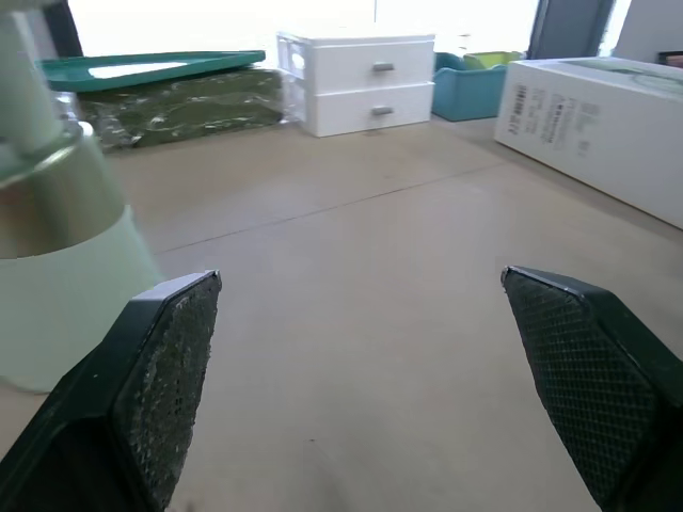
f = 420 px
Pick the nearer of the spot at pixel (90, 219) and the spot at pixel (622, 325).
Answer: spot at pixel (622, 325)
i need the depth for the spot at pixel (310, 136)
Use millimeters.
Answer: 534
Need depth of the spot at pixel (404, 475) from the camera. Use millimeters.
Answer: 157
